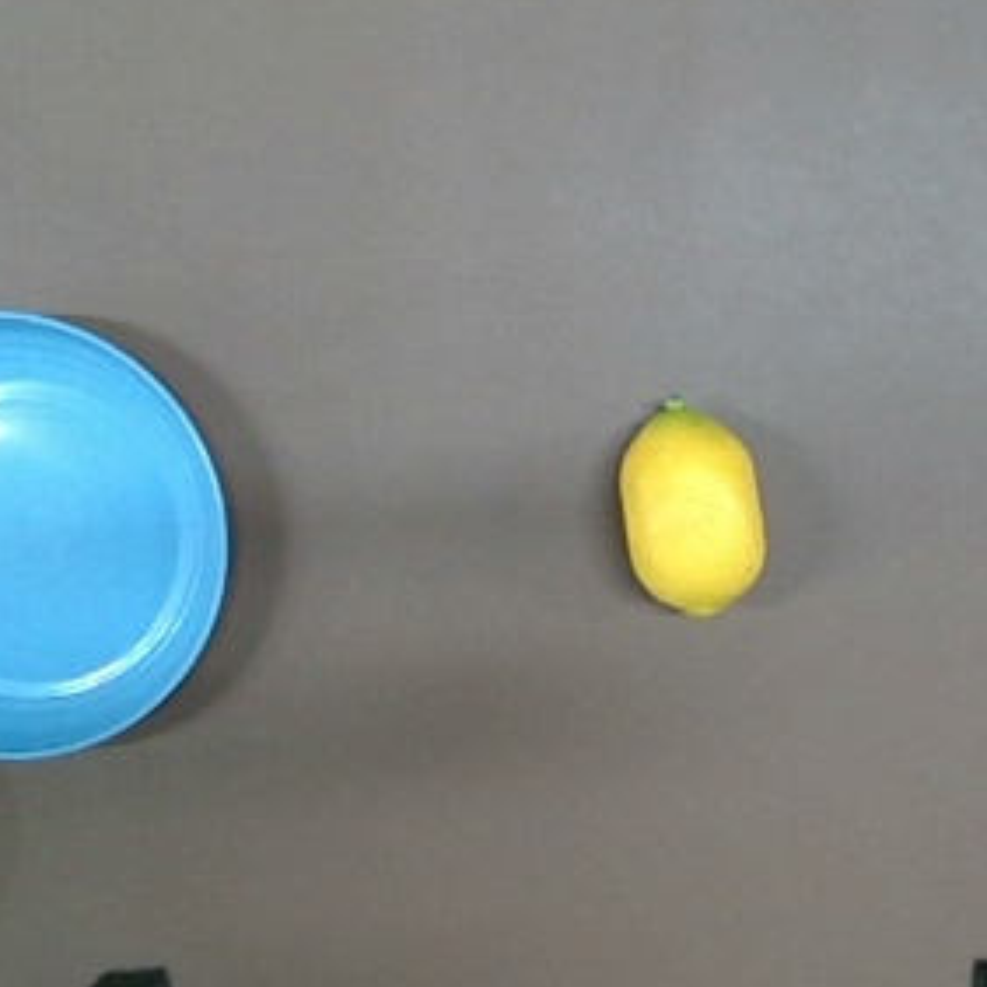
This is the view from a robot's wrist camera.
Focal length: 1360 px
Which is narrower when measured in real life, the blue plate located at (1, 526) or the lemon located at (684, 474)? lemon
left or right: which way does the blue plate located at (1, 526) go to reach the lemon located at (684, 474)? right
